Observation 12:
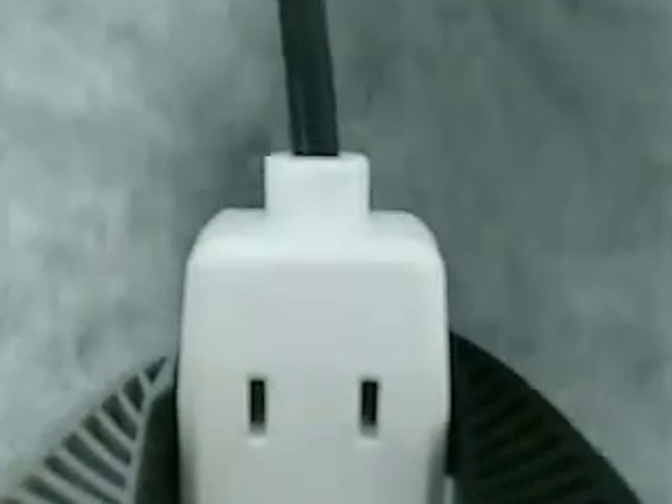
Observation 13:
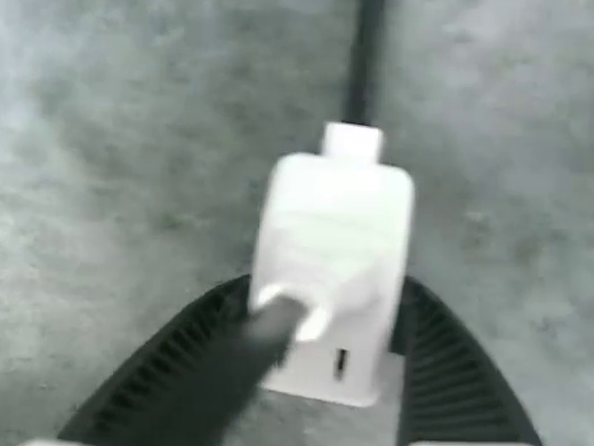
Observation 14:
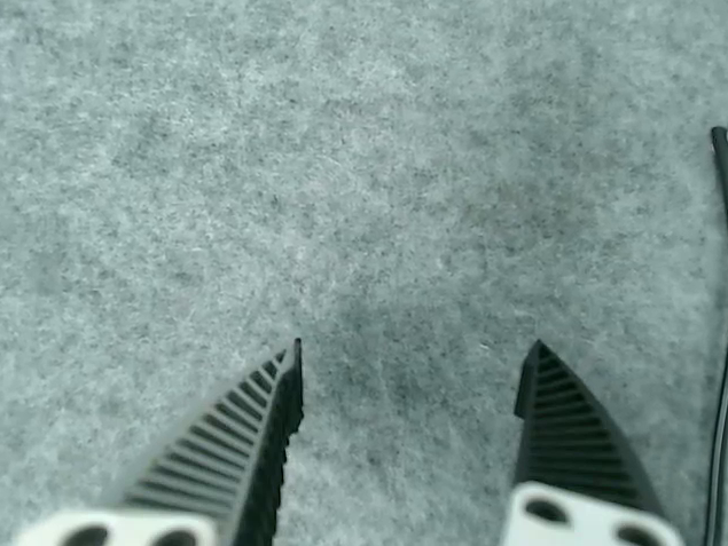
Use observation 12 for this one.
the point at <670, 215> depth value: 5.4in
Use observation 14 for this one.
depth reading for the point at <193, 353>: 5.8in
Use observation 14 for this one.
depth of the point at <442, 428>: 6.0in
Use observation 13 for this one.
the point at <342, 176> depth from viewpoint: 4.1in
